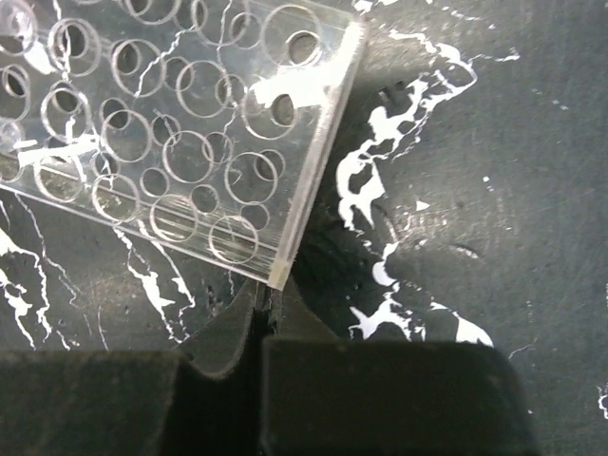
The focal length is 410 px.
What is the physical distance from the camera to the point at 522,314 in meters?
0.150

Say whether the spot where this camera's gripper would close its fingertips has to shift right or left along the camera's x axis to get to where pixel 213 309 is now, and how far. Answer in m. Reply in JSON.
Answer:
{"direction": "left", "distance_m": 0.024}

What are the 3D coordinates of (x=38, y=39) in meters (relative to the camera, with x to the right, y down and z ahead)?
(-0.093, -0.066, 0.140)

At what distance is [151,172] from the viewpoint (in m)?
0.149

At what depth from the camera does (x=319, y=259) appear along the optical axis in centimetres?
15.3

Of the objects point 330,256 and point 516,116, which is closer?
point 516,116

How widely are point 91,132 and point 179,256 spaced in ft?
0.181

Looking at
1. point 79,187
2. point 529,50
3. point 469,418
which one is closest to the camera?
point 469,418

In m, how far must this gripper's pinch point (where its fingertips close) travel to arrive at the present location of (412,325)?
0.057

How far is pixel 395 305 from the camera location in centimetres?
15.4

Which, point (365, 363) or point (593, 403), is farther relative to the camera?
point (593, 403)

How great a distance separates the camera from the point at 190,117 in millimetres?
142

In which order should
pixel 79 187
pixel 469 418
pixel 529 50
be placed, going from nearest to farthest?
1. pixel 469 418
2. pixel 529 50
3. pixel 79 187

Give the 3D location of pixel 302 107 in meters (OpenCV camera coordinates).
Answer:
(-0.001, -0.040, 0.137)

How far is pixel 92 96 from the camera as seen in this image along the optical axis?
0.144m

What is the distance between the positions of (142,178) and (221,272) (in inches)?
1.81

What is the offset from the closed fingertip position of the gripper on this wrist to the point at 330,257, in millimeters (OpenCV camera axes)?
(22, -8, 3)

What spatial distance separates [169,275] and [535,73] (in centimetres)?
14.5

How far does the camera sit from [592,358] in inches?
5.95

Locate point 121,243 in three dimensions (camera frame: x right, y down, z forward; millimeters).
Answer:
(-72, 6, 160)

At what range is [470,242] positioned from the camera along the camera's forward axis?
145mm

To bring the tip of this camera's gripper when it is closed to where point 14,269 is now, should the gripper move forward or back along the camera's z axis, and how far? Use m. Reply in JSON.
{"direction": "forward", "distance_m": 0.021}

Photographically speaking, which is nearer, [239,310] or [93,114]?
[239,310]

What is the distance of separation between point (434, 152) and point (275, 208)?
0.188 feet

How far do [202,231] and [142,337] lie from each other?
5.8cm

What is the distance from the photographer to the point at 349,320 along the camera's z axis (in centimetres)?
15.8

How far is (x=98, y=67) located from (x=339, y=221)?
10.0cm
